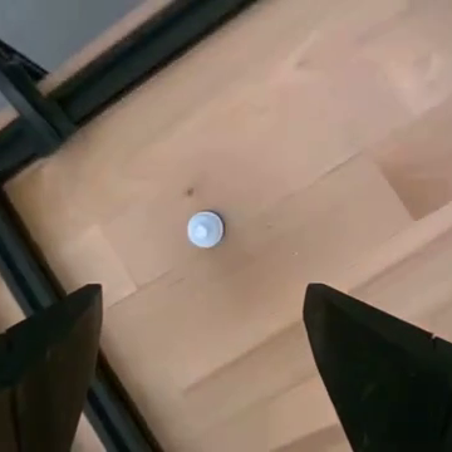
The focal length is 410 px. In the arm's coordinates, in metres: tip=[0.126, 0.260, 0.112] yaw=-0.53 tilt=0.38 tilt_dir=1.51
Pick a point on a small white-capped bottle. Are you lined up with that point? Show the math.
Small white-capped bottle: at (204, 230)
Spot straight below the gripper: (227, 260)
Gap right in the picture ≈ -0.012 m
Gap up in the picture ≈ 0.017 m
Picture right, in the arm's axes = (cos(yaw), sin(yaw)) = (cos(-0.53), sin(-0.53)) = (0.863, -0.506)
Picture up, in the arm's axes = (-sin(yaw), cos(yaw)) = (0.506, 0.863)
Move = gap right * picture right + gap up * picture up = -0.012 * (0.863, -0.506) + 0.017 * (0.506, 0.863) = (-0.002, 0.021) m
Target = tip + move = (0.126, 0.260) + (-0.002, 0.021) = (0.124, 0.281) m
Length of the move = sqrt((-0.002)^2 + 0.021^2) = 0.021 m
Lined up (within 0.02 m)? 0.021 >= 0.02, so no
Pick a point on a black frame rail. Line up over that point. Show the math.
Black frame rail: at (16, 264)
Spot straight below the gripper: (227, 260)
Gap right in the picture ≈ -0.121 m
Gap up in the picture ≈ -0.003 m
Picture right, in the arm's axes = (cos(yaw), sin(yaw)) = (cos(-0.53), sin(-0.53)) = (0.863, -0.506)
Picture up, in the arm's axes = (-sin(yaw), cos(yaw)) = (0.506, 0.863)
Move = gap right * picture right + gap up * picture up = -0.121 * (0.863, -0.506) + (-0.003) * (0.506, 0.863) = (-0.106, 0.059) m
Target = tip + move = (0.126, 0.260) + (-0.106, 0.059) = (0.020, 0.319) m
Length of the move = sqrt((-0.106)^2 + 0.059^2) = 0.121 m
Lined up already (within 0.02 m)? 0.121 >= 0.02, so no
